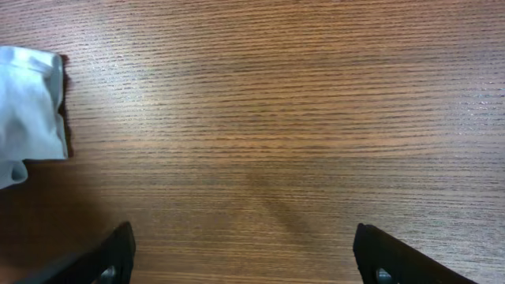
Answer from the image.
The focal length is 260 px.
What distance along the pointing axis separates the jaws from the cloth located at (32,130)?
Something like 8.3 cm.

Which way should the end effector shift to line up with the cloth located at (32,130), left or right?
Going by the photo, left.

